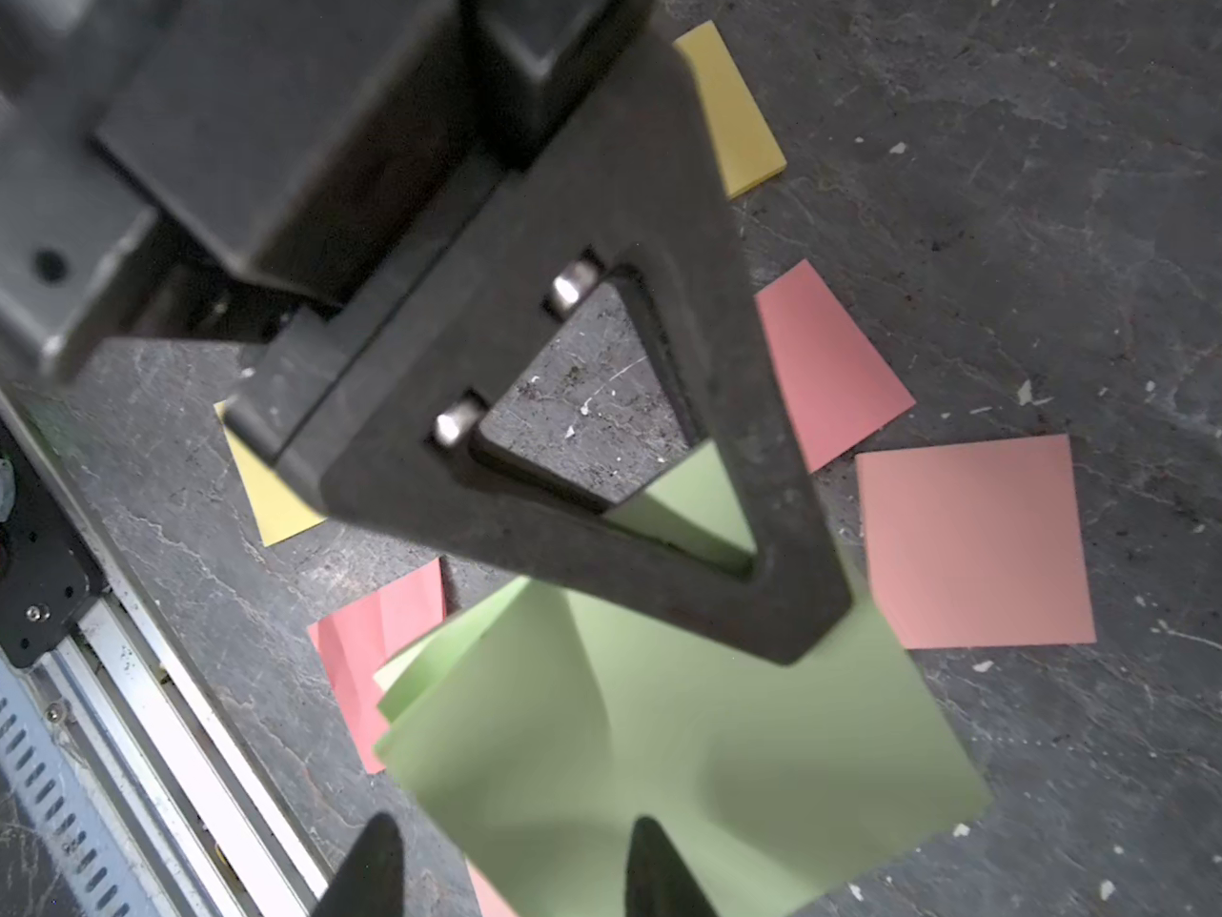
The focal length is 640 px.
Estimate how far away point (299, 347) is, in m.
0.076
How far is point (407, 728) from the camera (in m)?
0.108
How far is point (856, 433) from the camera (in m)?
0.274
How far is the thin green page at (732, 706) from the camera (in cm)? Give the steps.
Real size ≈ 7.9 cm
Endpoints: (479, 868), (879, 613)
Size in the image = √((879 − 479)² + (868 − 613)²) = 474 px
Depth = focal length × real size ÷ size in the image = 640 × 7.9 ÷ 474 = 10.7 cm
